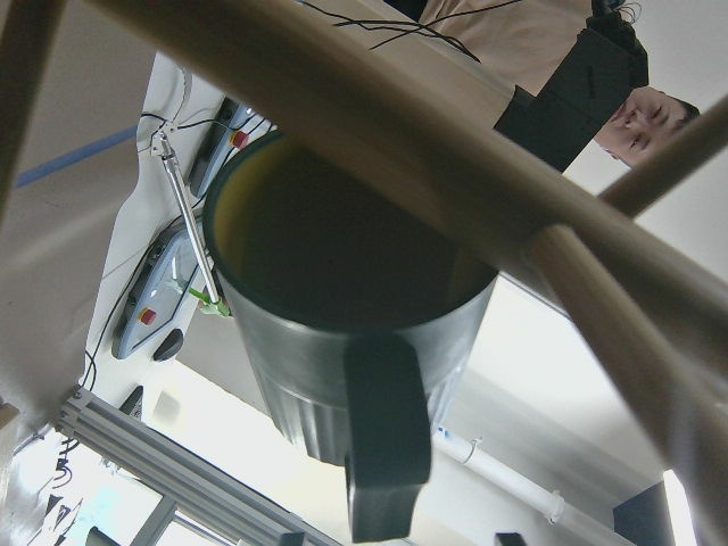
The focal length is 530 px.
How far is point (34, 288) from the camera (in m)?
0.424
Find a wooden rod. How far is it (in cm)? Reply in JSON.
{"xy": [684, 421], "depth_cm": 6.9}
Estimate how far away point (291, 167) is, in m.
0.157
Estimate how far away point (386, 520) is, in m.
0.138
